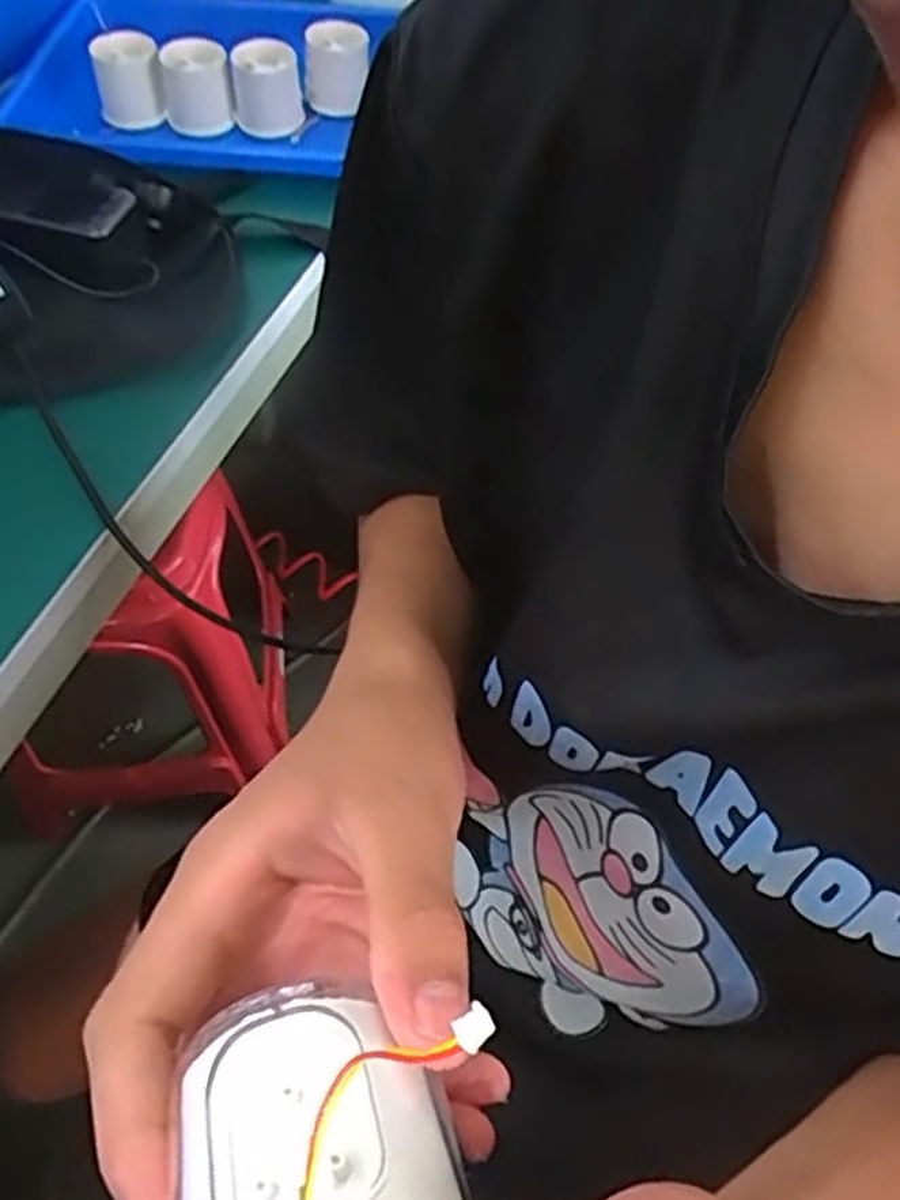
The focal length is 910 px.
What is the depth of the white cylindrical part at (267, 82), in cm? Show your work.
Edges: (267, 37), (267, 140)
Real size ≈ 8.2 cm
Size in the image = 140 − 37 = 103 px
Distance from the camera = focal length × real size / size in the image = 910 × 8.2 / 103 = 72.4 cm
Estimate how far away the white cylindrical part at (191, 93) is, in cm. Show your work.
Edges: (191, 36), (203, 138)
Real size ≈ 8.2 cm
Size in the image = √((203 − 191)² + (138 − 36)²) = 103 px
Distance from the camera = focal length × real size / size in the image = 910 × 8.2 / 103 = 72.4 cm
